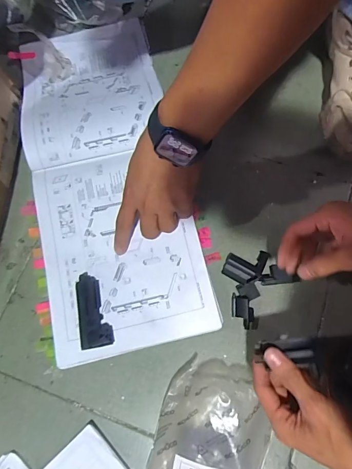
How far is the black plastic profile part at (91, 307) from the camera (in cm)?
43.7
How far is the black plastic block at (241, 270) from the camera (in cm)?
46.5
